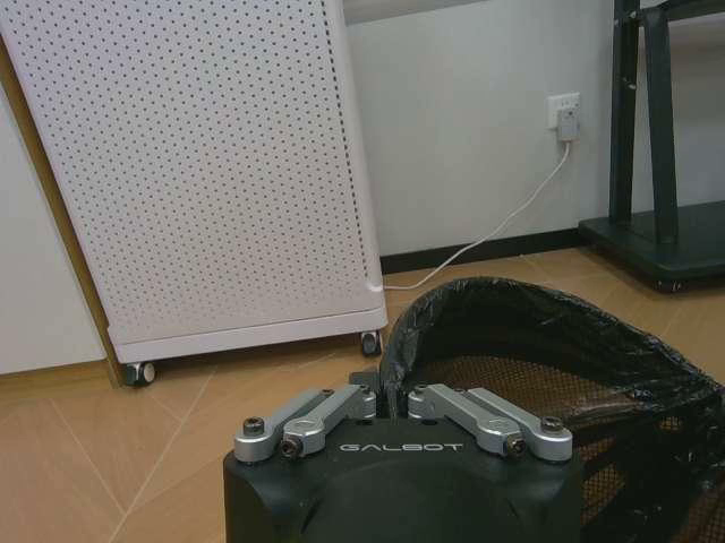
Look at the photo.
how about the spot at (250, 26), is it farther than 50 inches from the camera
no

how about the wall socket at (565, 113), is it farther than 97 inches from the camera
no

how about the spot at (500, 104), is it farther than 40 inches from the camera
yes

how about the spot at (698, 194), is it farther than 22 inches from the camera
yes

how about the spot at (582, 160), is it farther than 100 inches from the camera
no

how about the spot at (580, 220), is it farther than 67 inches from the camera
no

